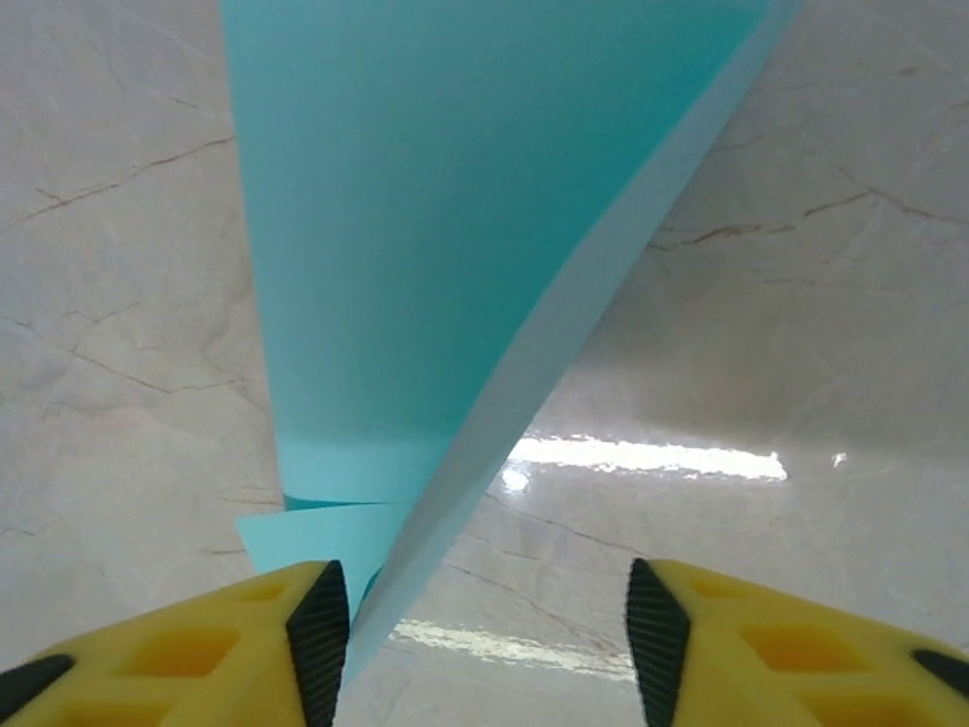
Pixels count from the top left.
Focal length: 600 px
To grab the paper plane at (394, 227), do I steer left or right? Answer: Confirmed: left.
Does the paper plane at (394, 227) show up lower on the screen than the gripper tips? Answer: No.
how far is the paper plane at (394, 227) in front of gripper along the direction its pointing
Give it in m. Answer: The paper plane at (394, 227) is 0.049 m ahead.
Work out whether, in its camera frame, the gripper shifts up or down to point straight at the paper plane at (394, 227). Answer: It's up.
